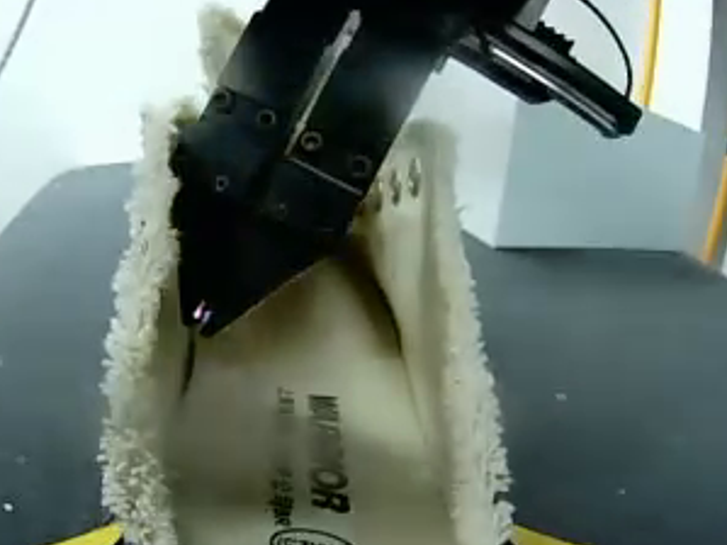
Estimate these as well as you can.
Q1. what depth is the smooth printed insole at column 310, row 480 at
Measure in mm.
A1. approx. 112 mm

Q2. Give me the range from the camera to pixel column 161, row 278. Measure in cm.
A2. approx. 9.5 cm

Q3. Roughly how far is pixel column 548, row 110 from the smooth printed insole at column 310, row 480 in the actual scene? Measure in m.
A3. approx. 0.349 m

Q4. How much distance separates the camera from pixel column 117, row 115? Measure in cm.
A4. approx. 123.9 cm

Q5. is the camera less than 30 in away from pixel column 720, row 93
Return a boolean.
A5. false

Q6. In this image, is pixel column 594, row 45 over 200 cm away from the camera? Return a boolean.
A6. false

